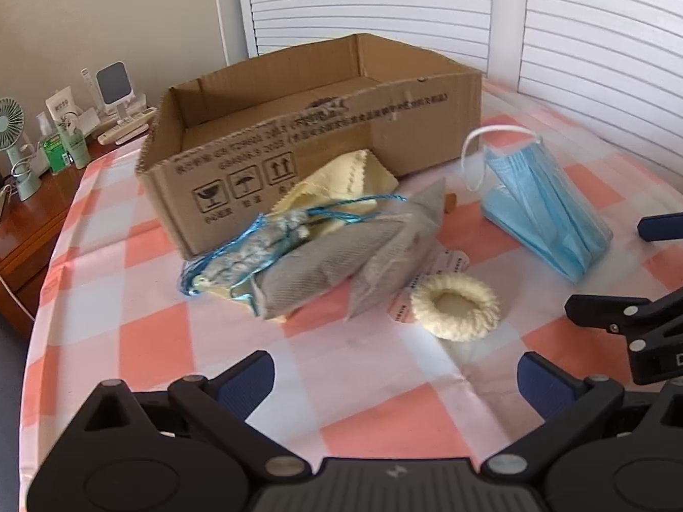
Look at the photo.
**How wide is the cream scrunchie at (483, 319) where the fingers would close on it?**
It measures about 0.05m.

